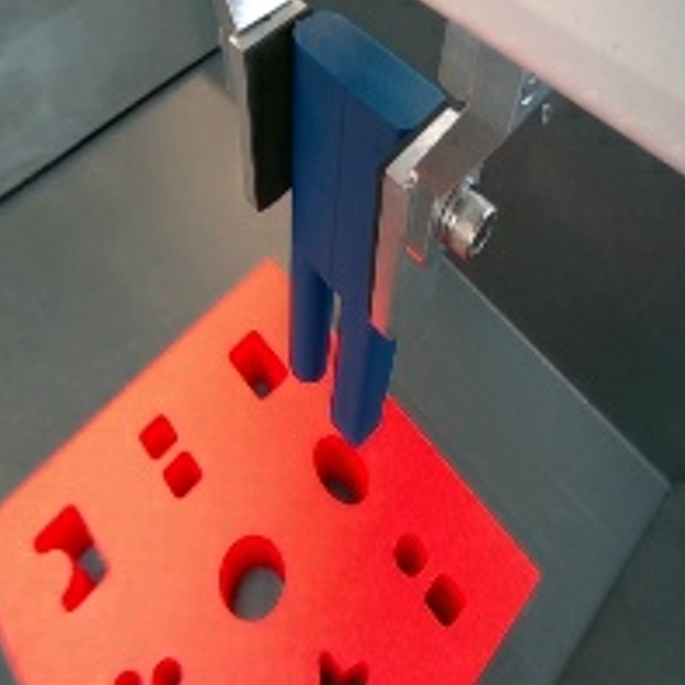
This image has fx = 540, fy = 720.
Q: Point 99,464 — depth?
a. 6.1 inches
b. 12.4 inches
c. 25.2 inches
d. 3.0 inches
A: b
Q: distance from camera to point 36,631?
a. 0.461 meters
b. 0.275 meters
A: b
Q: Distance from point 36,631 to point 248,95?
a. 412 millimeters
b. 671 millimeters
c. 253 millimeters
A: c
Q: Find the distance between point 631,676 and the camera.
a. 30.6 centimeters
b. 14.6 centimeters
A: a
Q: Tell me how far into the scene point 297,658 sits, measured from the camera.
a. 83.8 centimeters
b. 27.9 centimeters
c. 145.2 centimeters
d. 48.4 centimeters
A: b
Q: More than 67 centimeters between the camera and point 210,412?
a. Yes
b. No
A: b
